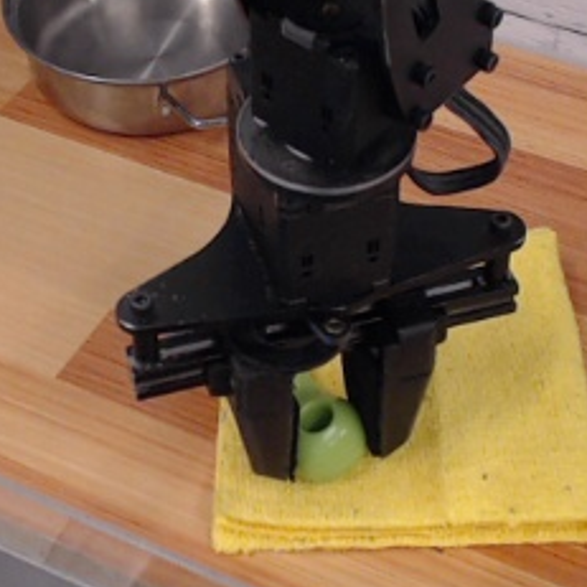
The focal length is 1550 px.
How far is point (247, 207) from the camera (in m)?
0.38
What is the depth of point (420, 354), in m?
0.39
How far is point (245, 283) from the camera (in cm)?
37.1
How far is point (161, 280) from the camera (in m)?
0.37
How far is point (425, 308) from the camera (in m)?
0.39
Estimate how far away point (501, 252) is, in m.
0.38
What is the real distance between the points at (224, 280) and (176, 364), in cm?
2.4
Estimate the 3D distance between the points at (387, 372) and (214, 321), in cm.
5.4
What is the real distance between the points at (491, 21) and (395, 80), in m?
0.04
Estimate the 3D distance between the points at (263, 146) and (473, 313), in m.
0.09
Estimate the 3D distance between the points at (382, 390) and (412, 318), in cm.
2.9
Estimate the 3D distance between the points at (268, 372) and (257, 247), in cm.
3.0
